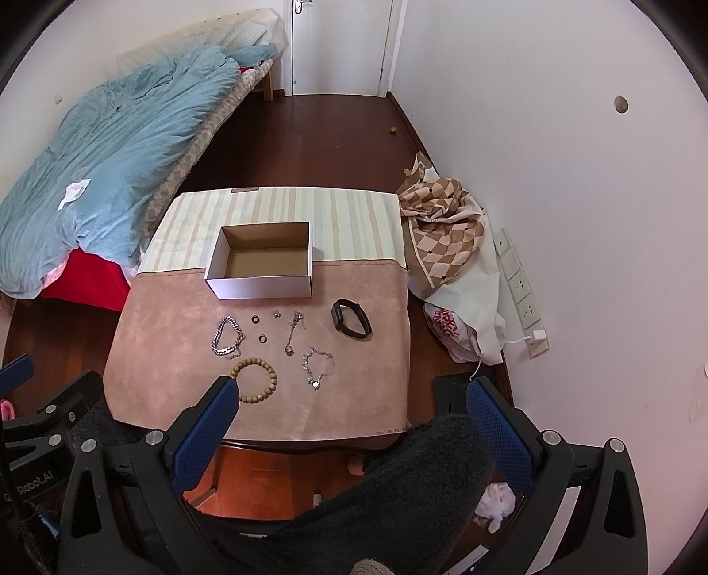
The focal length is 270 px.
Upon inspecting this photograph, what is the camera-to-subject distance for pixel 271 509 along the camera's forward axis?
2.032 feet

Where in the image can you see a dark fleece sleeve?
(398, 482)

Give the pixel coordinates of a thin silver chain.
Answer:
(293, 333)

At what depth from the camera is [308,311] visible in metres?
0.470

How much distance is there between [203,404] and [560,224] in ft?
2.644

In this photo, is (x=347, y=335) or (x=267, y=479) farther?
(x=267, y=479)

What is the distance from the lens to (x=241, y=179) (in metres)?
1.287

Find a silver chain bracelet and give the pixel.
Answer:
(227, 337)

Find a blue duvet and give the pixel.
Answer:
[111, 146]

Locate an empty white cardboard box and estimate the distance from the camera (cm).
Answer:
(262,260), 50.9 cm

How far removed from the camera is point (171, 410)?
0.358 meters

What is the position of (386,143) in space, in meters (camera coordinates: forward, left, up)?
(1.567, -0.227, 1.027)

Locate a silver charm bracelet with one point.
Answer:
(317, 365)

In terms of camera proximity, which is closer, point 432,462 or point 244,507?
point 432,462

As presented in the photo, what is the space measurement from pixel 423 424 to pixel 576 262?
1.807 ft

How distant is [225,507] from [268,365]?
627 millimetres

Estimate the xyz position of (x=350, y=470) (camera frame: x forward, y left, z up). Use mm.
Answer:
(686, 3, -495)

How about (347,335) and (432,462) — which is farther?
(347,335)

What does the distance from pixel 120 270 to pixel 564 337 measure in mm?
1203

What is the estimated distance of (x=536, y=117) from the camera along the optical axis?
1.743ft

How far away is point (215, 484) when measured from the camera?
0.628 m

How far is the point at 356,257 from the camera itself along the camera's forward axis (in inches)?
20.96

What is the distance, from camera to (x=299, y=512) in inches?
24.54
